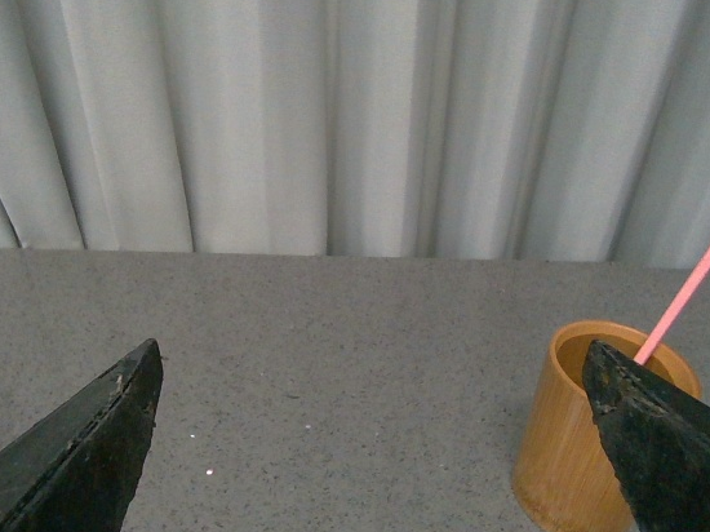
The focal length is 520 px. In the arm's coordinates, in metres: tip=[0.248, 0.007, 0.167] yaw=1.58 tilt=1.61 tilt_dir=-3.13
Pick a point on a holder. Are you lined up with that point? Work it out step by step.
Holder: at (567, 464)
Where the gripper would land if lowered straight down: below the picture
Offset right in the picture ≈ 0.137 m
Offset up in the picture ≈ 0.136 m
Picture right, in the arm's axes = (cos(yaw), sin(yaw)) = (cos(1.58), sin(1.58)) = (-0.009, 1.000)
Picture up, in the arm's axes = (-sin(yaw), cos(yaw)) = (-1.000, -0.009)
Move = offset right * picture right + offset up * picture up = 0.137 * (-0.009, 1.000) + 0.136 * (-1.000, -0.009) = (-0.137, 0.136) m
Goal = tip + move = (0.248, 0.007) + (-0.137, 0.136) = (0.111, 0.143) m
Distance to move = sqrt((-0.137)^2 + 0.136^2) = 0.193 m
Lined up (within 0.02 m)? 0.193 >= 0.02, so no
